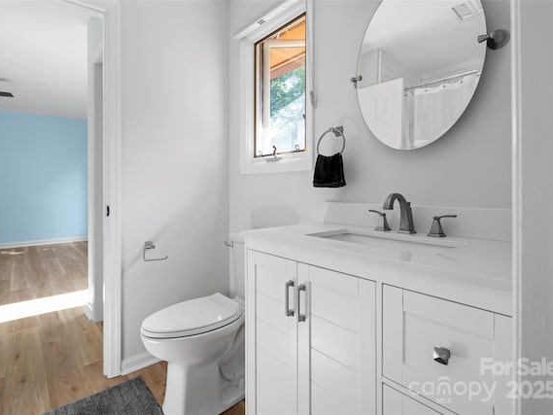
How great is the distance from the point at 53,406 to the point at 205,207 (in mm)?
1334

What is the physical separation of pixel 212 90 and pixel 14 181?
17.4 ft

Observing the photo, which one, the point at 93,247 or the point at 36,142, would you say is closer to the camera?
the point at 93,247

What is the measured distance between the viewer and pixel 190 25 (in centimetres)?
205

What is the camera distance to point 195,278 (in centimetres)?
213

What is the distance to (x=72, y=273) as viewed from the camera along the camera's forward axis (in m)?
3.86

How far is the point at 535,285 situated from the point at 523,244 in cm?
4

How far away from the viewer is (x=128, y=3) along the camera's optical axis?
179cm

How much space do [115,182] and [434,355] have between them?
173cm

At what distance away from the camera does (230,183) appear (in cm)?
228

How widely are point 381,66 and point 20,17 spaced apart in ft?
9.41

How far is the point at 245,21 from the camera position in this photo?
81.6 inches

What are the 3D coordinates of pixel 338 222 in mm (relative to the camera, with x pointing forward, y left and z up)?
(1495, -296, -69)

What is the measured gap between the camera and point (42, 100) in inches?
188

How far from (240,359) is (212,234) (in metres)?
0.84

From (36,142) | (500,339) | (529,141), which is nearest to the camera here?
(529,141)

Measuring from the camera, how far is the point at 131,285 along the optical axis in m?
1.85

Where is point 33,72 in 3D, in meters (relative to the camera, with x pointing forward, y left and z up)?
(3.64, 2.89, 1.61)

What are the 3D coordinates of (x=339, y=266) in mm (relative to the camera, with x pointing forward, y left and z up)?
(886, -178, -168)

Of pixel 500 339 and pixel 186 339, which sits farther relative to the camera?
pixel 186 339

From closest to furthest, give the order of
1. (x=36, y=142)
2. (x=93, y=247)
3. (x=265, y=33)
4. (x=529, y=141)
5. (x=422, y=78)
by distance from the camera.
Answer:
(x=529, y=141) → (x=422, y=78) → (x=265, y=33) → (x=93, y=247) → (x=36, y=142)

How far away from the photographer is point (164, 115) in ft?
6.45

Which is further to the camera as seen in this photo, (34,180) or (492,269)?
(34,180)
